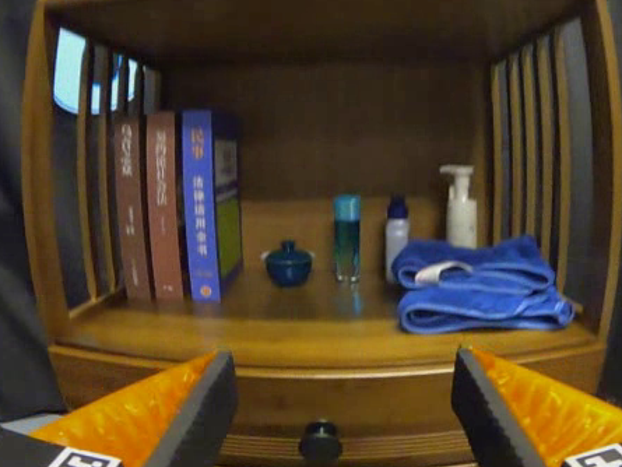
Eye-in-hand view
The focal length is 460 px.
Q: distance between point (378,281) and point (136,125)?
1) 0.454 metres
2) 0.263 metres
1

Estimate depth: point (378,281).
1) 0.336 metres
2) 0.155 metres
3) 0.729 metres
3

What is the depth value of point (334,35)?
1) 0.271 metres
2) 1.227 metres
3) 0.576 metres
3

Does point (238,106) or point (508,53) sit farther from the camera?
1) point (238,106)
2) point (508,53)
1

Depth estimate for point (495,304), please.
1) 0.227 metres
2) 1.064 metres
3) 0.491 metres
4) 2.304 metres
3

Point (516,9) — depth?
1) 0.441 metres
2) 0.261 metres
1

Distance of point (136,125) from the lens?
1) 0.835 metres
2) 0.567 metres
2

